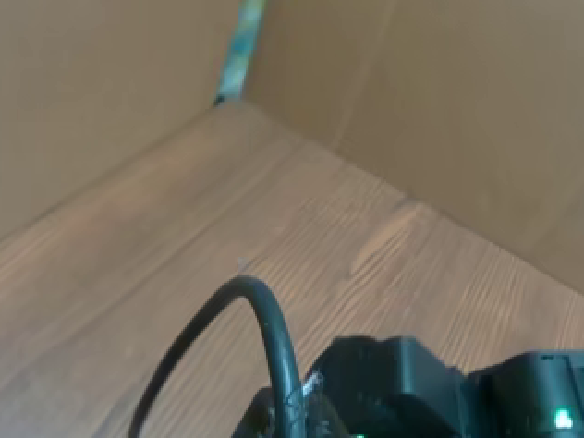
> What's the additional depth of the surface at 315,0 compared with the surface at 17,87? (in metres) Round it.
0.35 m.
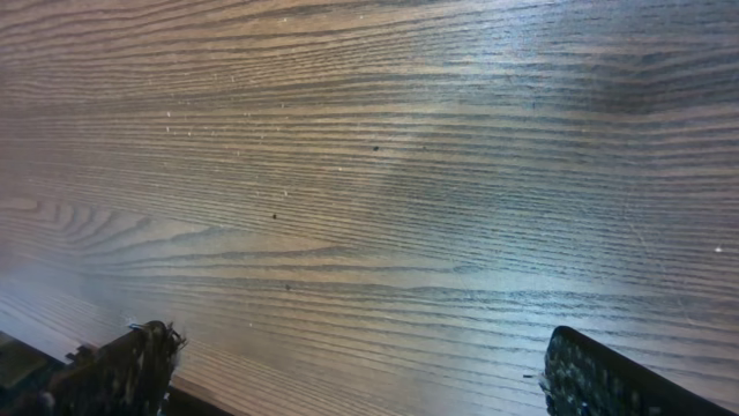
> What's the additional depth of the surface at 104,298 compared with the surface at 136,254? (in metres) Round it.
0.07 m.
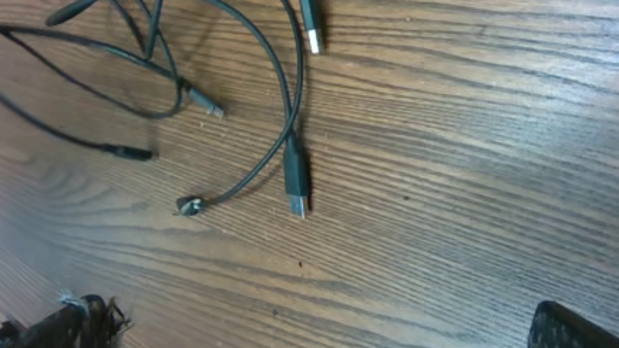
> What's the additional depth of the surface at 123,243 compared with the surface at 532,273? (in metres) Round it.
0.18 m.
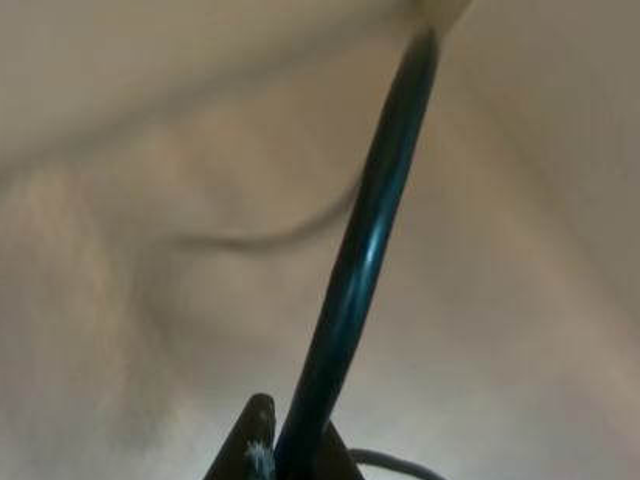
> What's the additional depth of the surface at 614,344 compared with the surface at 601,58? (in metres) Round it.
0.10 m.
